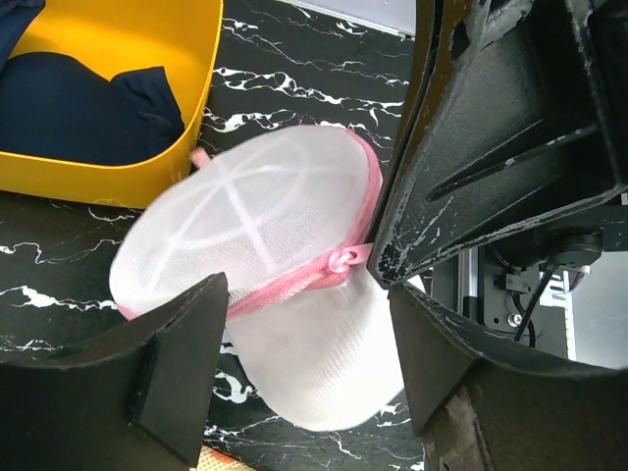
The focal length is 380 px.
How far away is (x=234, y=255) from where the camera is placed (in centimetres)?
16.8

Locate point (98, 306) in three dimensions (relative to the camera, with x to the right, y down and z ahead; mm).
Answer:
(-185, 58, 324)

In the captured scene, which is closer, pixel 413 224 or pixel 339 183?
pixel 413 224

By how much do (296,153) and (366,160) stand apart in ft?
0.130

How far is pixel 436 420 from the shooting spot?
0.093m

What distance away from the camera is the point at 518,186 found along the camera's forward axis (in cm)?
12.4

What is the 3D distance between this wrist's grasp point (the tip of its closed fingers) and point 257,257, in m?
0.029

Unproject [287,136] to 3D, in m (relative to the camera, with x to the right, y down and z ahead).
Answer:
(-0.016, -0.058, 0.216)

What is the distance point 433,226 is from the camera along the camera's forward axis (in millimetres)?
128

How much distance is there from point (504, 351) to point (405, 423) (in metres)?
0.315

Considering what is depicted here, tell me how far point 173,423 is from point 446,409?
0.064 m

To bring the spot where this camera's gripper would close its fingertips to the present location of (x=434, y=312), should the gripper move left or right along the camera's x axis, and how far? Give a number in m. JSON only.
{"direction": "right", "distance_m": 0.035}

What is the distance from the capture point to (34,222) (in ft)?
1.086

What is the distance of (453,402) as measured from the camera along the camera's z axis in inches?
3.22

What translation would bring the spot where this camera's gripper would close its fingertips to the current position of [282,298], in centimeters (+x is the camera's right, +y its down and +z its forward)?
(-1.1, 0.4, 0.1)

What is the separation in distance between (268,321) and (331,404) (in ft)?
0.168

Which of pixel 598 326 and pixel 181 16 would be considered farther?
pixel 598 326

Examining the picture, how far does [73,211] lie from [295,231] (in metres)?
0.274

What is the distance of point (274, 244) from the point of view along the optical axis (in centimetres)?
16.4

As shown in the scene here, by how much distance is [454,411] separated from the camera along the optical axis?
0.267 feet

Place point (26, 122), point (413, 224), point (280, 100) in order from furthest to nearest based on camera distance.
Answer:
point (280, 100), point (26, 122), point (413, 224)

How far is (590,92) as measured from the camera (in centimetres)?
9.7

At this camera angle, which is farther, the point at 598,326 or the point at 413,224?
the point at 598,326

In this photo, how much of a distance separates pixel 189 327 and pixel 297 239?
69 mm

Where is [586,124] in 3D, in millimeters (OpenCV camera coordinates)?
(74, -32, 104)

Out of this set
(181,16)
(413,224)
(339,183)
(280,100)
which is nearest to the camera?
(413,224)

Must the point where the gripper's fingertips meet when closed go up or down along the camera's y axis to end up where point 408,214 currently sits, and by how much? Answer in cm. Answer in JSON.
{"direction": "up", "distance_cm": 2.7}
